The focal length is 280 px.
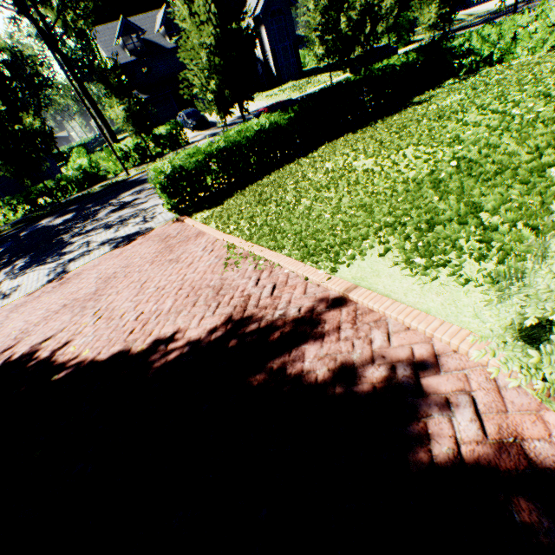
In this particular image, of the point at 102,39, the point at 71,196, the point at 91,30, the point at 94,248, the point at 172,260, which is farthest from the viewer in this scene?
the point at 102,39

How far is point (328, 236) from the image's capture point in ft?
14.5

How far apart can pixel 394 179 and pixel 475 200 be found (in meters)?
2.64

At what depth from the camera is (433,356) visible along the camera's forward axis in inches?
91.0

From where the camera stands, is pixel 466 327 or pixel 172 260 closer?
pixel 466 327

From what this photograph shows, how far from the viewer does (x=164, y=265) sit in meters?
6.43

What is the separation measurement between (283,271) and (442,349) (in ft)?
7.90

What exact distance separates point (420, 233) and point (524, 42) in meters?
13.5

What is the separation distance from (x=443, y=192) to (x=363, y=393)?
289cm

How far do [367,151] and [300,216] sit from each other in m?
3.81

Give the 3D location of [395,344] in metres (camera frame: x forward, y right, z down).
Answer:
(2.53, 1.08, 0.61)

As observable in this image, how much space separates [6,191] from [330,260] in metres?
35.7

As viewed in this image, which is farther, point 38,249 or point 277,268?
point 38,249

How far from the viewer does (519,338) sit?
166 centimetres

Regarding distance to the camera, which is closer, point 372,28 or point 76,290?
point 76,290

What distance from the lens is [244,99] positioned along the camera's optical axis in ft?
38.5

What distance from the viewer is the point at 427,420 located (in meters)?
1.95

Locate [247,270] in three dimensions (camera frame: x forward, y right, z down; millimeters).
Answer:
(4688, -505, -125)

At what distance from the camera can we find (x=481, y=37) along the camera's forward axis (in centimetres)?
1155

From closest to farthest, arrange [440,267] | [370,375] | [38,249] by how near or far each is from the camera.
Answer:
[370,375]
[440,267]
[38,249]

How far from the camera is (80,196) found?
63.4ft

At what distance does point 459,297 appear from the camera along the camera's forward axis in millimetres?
2650

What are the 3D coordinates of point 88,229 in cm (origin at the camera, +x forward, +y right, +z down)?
(1259, -859, -218)
